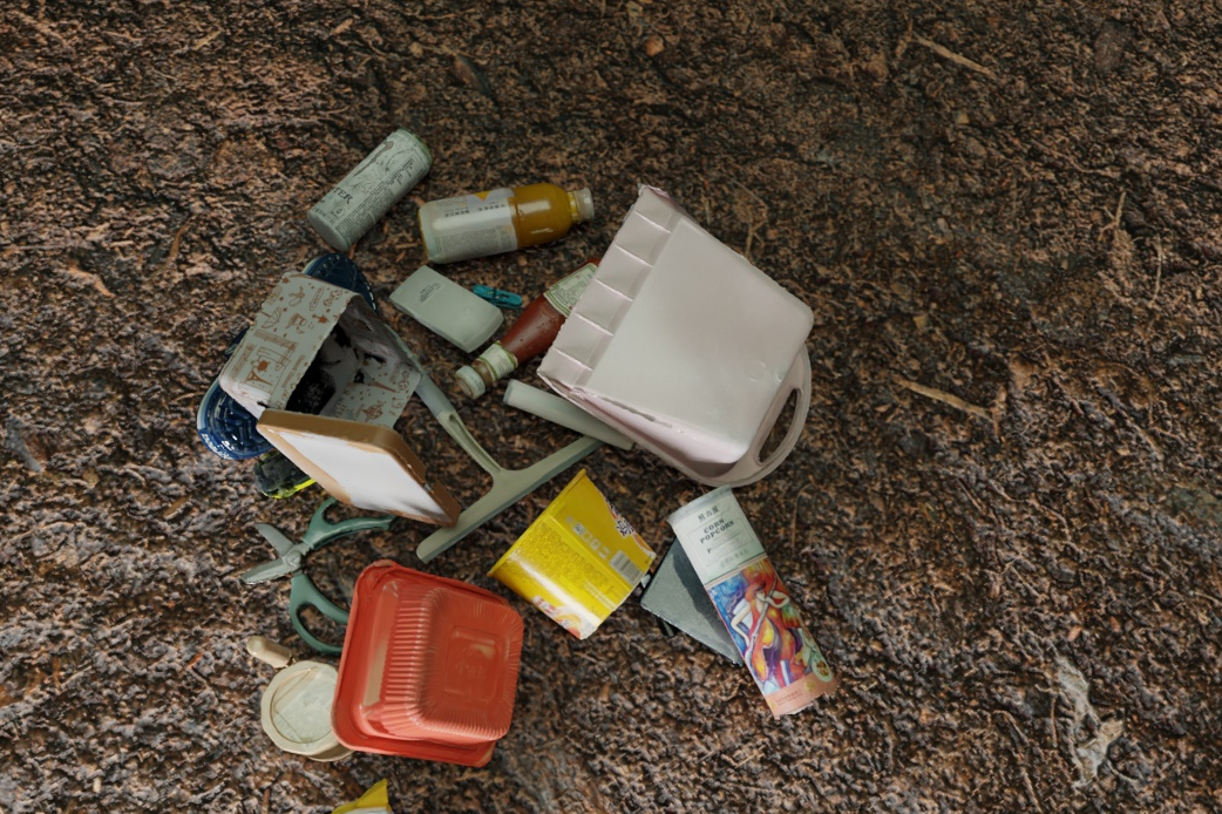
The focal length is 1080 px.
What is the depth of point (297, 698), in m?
0.94
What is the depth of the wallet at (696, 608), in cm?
106.2
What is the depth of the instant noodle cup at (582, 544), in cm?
102.0
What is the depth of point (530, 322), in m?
1.09
